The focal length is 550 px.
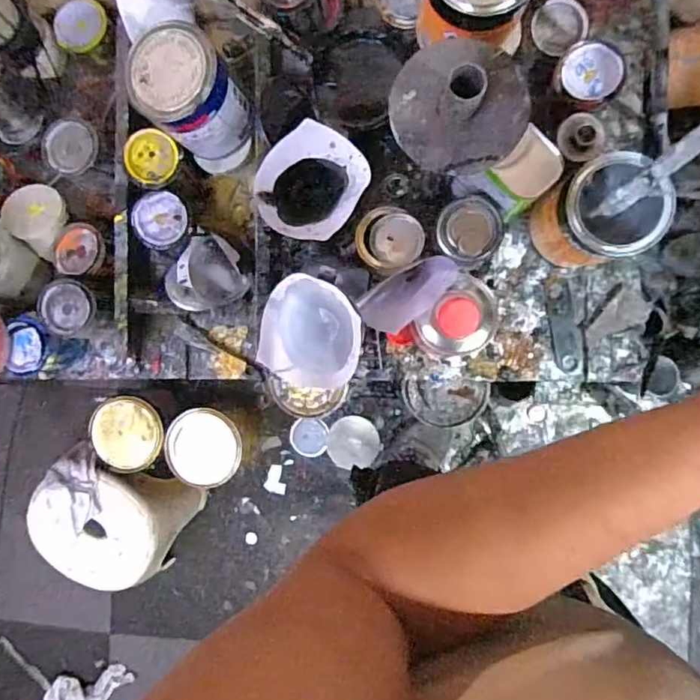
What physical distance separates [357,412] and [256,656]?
3.498 feet

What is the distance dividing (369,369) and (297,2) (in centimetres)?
45.6

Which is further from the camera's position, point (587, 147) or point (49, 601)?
point (49, 601)

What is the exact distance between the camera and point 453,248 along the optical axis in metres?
0.619

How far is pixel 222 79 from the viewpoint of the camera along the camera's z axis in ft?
1.852

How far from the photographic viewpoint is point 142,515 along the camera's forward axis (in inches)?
44.39

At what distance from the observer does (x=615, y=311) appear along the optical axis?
2.389 ft

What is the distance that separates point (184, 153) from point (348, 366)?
34.1 centimetres

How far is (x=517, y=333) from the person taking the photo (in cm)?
75.0

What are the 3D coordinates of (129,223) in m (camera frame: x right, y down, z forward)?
(-0.278, -0.159, 0.675)

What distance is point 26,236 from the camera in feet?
2.266

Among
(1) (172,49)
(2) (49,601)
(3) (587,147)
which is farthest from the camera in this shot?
(2) (49,601)

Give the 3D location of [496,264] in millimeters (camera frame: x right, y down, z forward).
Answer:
(193, -114, 748)

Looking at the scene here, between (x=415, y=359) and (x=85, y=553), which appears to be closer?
(x=415, y=359)

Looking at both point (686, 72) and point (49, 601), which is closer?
point (686, 72)

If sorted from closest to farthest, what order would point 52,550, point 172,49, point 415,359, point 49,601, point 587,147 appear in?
point 172,49
point 587,147
point 415,359
point 52,550
point 49,601

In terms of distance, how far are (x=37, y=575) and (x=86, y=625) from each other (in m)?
0.182

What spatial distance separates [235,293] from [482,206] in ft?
1.152

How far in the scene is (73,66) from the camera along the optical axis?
753 mm

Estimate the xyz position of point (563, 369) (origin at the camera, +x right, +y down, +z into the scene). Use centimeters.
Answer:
(27.9, 2.4, 74.9)

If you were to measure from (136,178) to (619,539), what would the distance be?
625 millimetres

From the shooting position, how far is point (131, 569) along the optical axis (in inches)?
44.02

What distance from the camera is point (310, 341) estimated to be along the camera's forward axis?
0.638m
